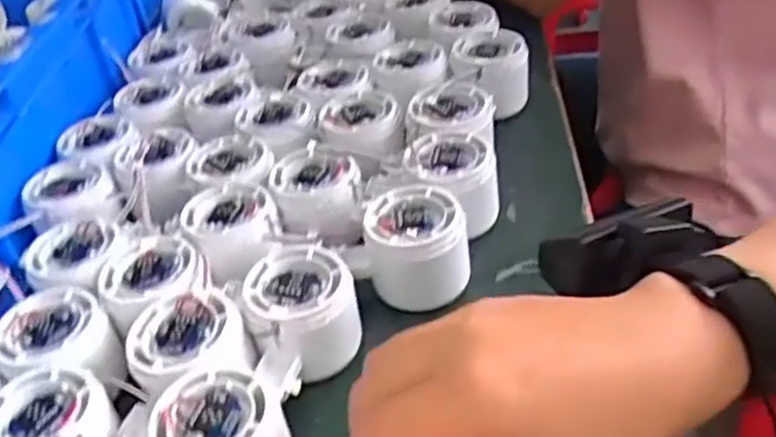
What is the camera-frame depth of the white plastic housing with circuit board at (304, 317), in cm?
40.5
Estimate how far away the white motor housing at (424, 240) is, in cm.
43.9
